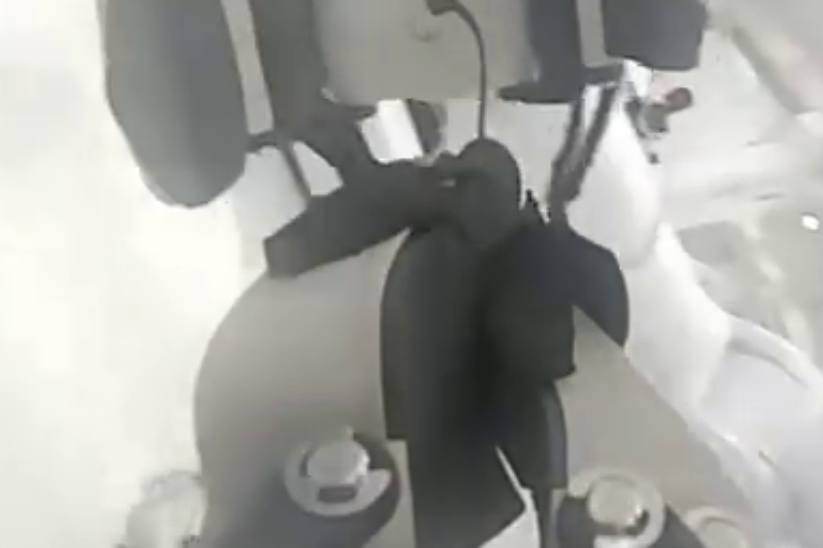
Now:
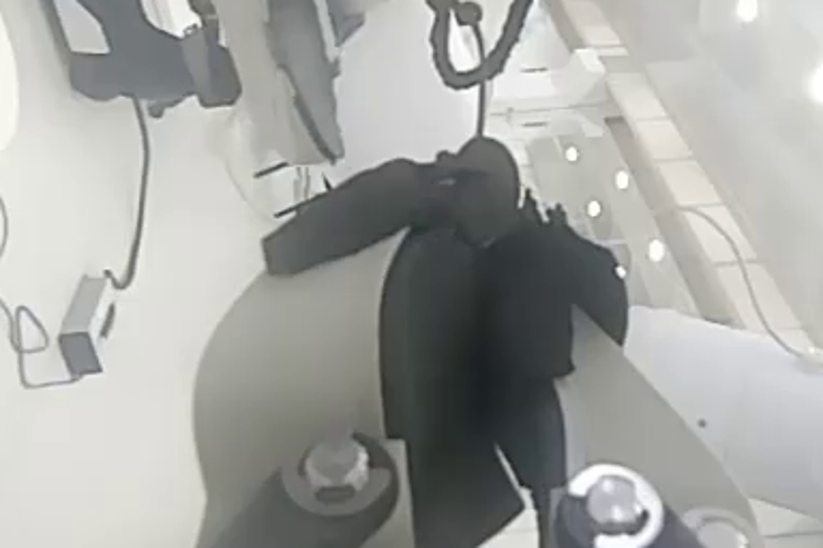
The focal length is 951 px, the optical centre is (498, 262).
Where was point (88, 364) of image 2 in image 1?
hidden
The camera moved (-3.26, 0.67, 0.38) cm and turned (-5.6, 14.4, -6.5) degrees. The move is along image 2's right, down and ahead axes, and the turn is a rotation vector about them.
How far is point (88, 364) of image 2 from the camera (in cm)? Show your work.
In image 1: hidden, so can't triangulate
Estimated depth ≈ 229.4 cm
